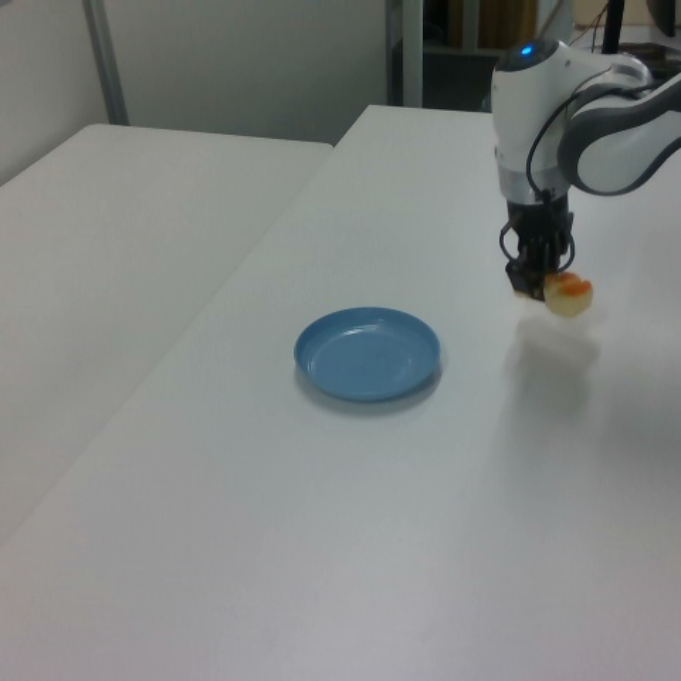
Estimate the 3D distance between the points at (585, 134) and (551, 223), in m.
0.20
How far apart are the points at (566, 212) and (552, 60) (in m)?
0.22
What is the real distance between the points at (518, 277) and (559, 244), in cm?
7.8
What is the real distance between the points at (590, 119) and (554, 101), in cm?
8.2
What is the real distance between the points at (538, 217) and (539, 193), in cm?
4.1
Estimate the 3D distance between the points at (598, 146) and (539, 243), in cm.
24.2
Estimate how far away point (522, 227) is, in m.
1.09
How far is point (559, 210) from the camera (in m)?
1.07
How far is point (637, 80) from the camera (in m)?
0.94
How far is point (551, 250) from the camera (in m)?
1.16
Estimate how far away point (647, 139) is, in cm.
87.4
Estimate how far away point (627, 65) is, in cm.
95.3
